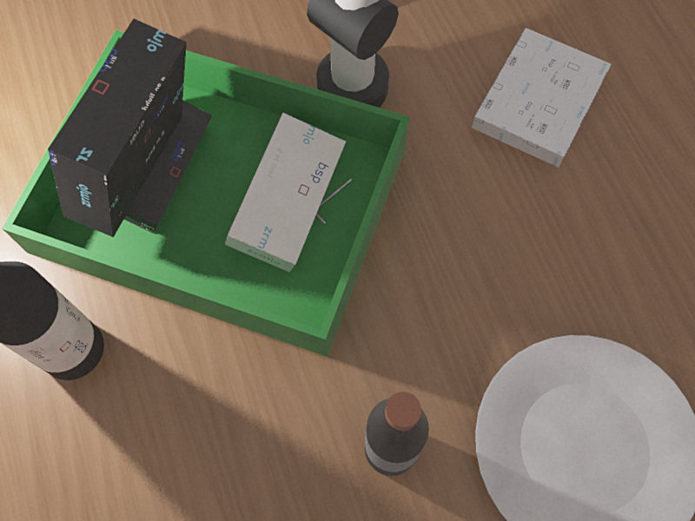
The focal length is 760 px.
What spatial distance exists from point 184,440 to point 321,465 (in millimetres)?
158

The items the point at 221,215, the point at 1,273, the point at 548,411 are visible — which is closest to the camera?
the point at 1,273

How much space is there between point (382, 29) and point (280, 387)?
0.436 meters

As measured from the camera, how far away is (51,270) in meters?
0.940

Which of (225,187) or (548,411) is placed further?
(225,187)

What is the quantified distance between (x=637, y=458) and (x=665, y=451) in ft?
0.107

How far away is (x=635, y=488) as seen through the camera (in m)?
0.834

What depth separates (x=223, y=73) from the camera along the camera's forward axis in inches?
38.29

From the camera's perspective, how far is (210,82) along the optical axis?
1005 mm

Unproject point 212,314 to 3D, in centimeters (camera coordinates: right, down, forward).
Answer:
(-16.1, 6.5, 90.4)

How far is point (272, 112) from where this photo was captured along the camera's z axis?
1.020 meters

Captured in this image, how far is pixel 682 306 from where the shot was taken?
91.6 cm

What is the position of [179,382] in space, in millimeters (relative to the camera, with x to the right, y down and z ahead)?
(-196, 142, 886)

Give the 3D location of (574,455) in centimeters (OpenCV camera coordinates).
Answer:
(25.4, 21.8, 84.8)

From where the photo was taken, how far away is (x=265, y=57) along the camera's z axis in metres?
1.057

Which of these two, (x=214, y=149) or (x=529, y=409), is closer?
(x=529, y=409)

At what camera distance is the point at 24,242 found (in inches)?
35.53

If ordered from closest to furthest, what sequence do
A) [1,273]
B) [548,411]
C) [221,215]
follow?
[1,273], [548,411], [221,215]

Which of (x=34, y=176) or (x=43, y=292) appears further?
(x=34, y=176)

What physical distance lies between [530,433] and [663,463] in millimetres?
147

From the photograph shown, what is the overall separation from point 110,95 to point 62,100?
0.296 m

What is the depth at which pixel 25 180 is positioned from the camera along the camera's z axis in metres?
0.988

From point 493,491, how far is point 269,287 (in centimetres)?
34.9
